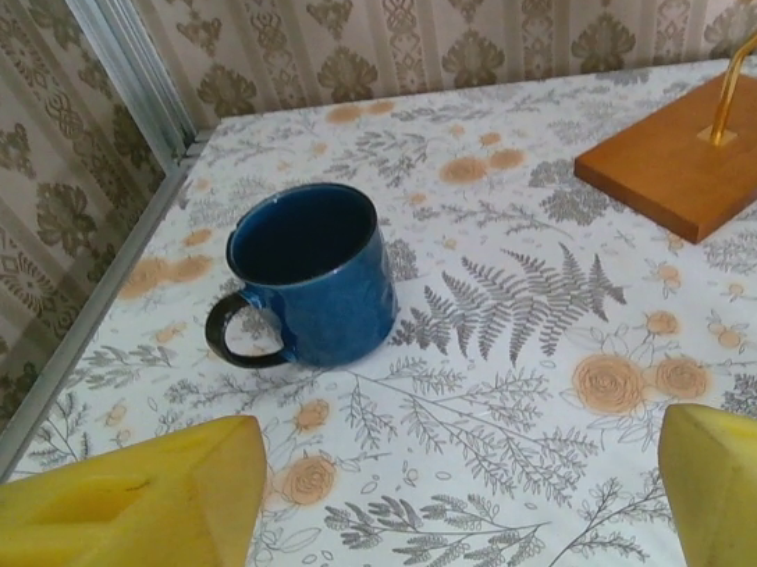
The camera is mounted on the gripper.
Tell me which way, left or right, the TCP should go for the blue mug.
left

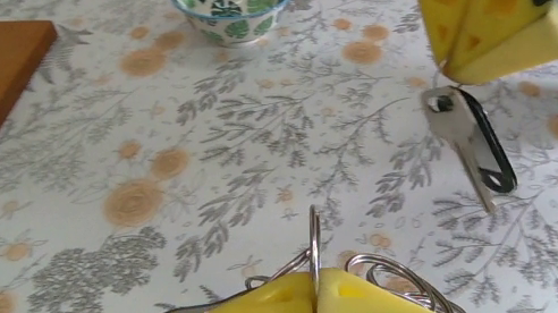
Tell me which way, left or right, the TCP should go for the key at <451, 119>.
right

